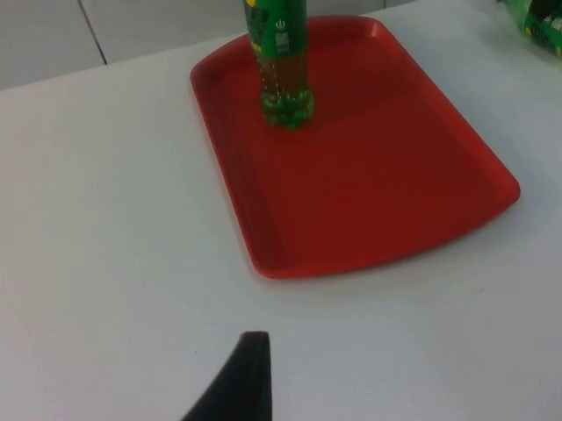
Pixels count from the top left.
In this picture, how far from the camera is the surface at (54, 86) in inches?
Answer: Close to 27.4 inches.
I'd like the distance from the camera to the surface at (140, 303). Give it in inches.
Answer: Maybe 18.6 inches.
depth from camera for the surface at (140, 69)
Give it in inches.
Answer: The depth is 27.6 inches.
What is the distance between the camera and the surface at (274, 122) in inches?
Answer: It's roughly 23.4 inches from the lens.
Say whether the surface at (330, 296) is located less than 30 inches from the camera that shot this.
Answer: yep
